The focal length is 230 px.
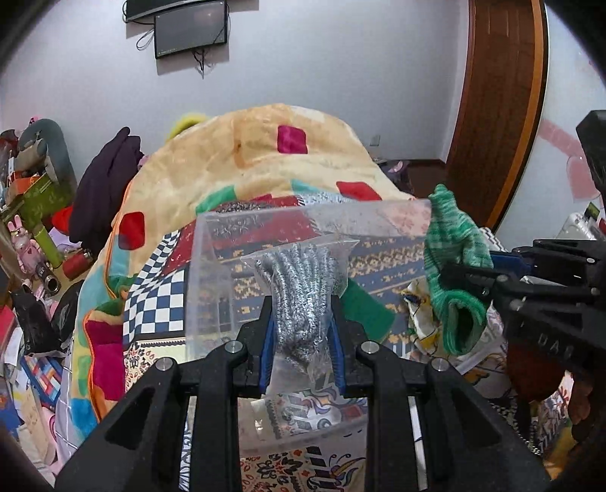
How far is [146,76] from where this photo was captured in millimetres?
821

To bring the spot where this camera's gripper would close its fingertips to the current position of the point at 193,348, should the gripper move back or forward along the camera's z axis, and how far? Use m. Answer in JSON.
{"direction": "back", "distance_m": 0.039}

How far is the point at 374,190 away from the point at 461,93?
1971mm

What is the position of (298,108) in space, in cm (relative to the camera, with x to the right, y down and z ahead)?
(-1.6, -42.2, 63.8)

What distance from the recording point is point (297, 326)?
4.12 inches

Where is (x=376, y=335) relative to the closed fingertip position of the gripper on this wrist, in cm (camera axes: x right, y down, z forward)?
(5.2, 2.9, 1.9)

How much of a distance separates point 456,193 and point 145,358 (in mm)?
2142

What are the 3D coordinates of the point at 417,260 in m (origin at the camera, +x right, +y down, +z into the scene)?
(0.138, 0.019, 0.258)

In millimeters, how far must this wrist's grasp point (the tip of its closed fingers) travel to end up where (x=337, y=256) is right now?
36

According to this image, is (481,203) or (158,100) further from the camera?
(481,203)

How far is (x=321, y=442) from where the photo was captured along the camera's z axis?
116 mm

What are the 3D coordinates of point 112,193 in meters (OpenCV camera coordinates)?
(-0.536, -0.144, 0.477)

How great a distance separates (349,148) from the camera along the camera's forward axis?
660 mm

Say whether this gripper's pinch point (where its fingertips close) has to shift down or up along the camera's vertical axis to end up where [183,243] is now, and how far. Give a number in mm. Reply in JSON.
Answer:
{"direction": "up", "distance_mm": 37}

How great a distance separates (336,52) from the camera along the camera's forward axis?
3.568 ft

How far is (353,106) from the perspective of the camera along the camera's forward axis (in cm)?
139.5

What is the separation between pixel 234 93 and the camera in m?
1.111

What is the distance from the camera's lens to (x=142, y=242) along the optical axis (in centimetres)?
42.2

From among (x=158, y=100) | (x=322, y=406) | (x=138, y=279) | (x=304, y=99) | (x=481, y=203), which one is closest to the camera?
(x=322, y=406)

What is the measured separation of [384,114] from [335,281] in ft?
5.939

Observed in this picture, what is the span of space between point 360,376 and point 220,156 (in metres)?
0.583

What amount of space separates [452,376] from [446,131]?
2.451 metres

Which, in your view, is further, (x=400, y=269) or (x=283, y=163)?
(x=283, y=163)

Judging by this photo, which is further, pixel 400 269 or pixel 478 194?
pixel 478 194

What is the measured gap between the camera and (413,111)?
1533mm

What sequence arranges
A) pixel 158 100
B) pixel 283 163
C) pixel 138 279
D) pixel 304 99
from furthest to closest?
1. pixel 304 99
2. pixel 158 100
3. pixel 283 163
4. pixel 138 279

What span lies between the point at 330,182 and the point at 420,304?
39.1 centimetres
